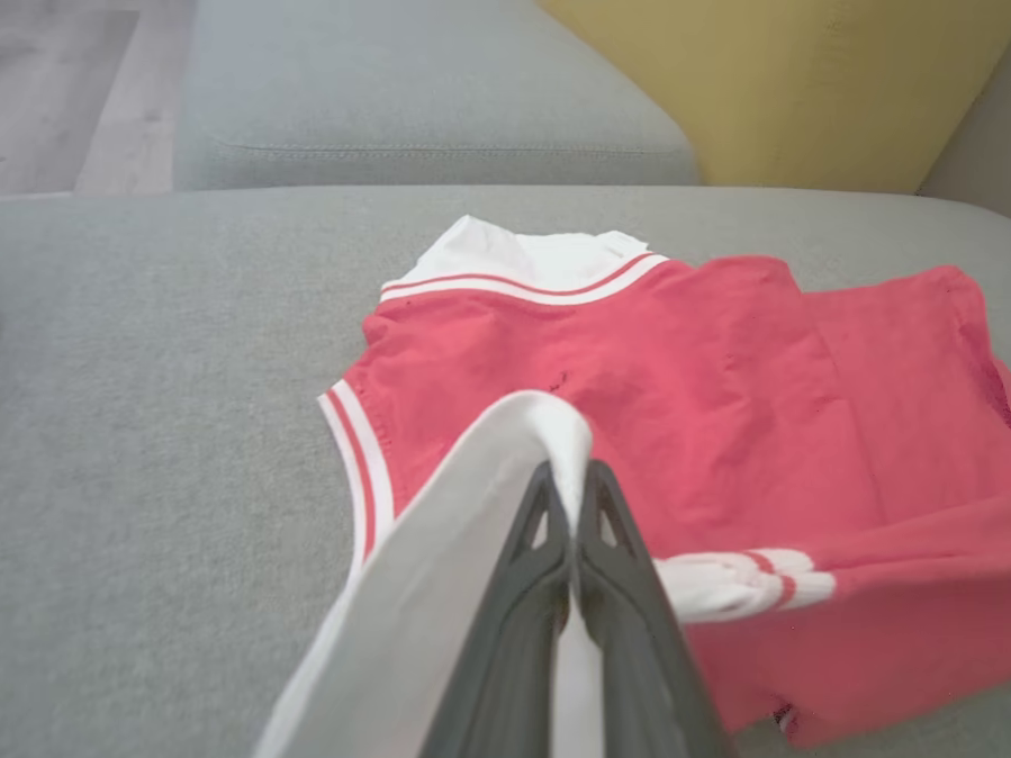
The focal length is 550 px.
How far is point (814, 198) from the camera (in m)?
0.491
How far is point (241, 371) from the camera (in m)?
0.235
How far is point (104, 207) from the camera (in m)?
0.312
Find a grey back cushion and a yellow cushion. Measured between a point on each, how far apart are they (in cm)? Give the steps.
Grey back cushion: at (414, 102), depth ≈ 54.0 cm
Yellow cushion: at (785, 79), depth ≈ 60.0 cm
Difference in the image plane ≈ 39.9 cm
Depth difference = 60.0 − 54.0 = 6.0 cm
Distance = √(difference in the image plane² + depth difference²) = √(39.9² + 6.0²) = 40.3 cm
